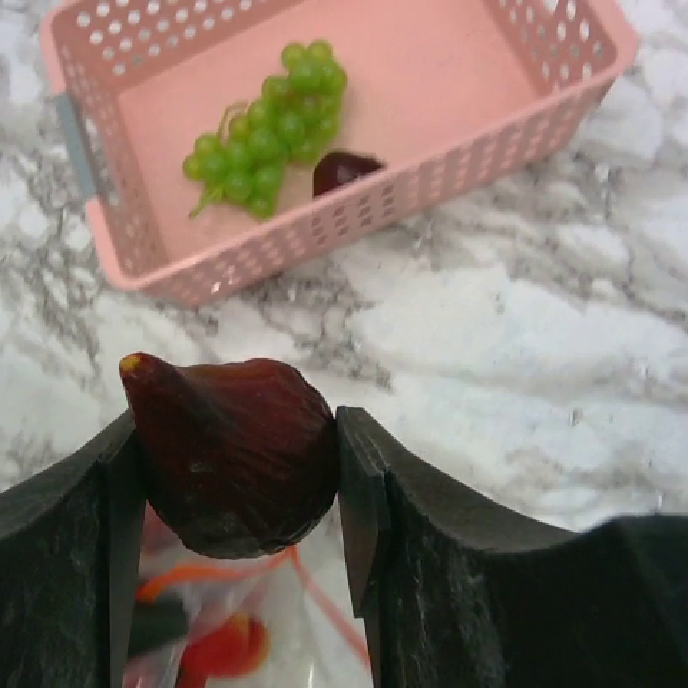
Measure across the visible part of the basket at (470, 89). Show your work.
True size ≈ 29.2 cm
Opposite edges: (69, 153), (551, 153)
Apparent size = 551 - 69 = 482 px
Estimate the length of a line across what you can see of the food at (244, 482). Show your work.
True size ≈ 4.3 cm
Opposite edges: (220, 365), (259, 555)
Apparent size = √((259 - 220)² + (555 - 365)²) = 194 px
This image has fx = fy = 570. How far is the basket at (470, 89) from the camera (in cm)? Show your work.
Depth = focal length · true size / apparent size = 570 · 29.2 / 482 = 34.5 cm
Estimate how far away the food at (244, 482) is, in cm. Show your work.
Depth = focal length · true size / apparent size = 570 · 4.3 / 194 = 12.6 cm
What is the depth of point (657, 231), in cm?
32.9
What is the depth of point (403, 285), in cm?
35.8
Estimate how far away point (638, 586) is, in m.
0.034
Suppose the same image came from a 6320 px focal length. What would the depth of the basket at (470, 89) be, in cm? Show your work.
Depth = focal length · true size / apparent size = 6320 · 29.2 / 482 = 382.9 cm
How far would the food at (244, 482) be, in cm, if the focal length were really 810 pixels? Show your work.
Depth = focal length · true size / apparent size = 810 · 4.3 / 194 = 18.0 cm
